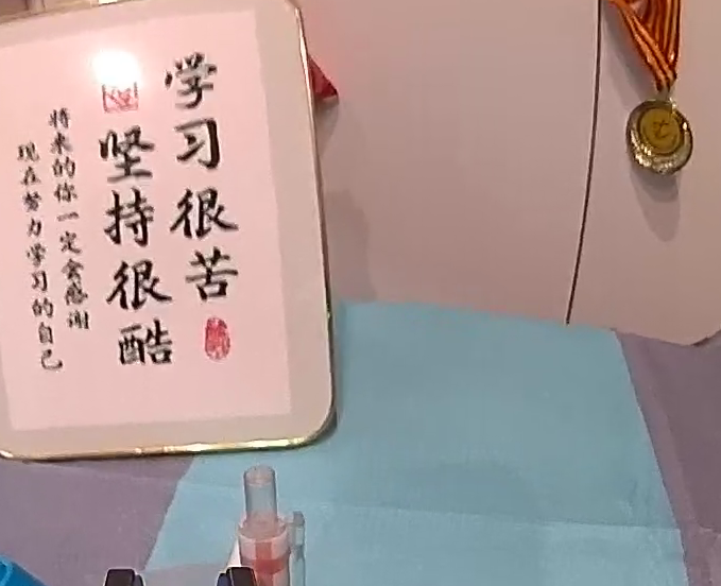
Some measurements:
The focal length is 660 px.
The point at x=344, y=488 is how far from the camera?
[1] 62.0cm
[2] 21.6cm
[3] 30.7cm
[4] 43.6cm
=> [3] 30.7cm
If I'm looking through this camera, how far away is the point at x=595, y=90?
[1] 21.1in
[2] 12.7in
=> [1] 21.1in
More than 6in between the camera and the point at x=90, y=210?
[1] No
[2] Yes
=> [2] Yes
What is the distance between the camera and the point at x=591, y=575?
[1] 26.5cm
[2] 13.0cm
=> [1] 26.5cm
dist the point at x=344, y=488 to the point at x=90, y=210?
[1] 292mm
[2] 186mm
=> [2] 186mm
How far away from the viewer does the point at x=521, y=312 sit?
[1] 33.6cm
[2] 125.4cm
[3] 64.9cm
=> [3] 64.9cm
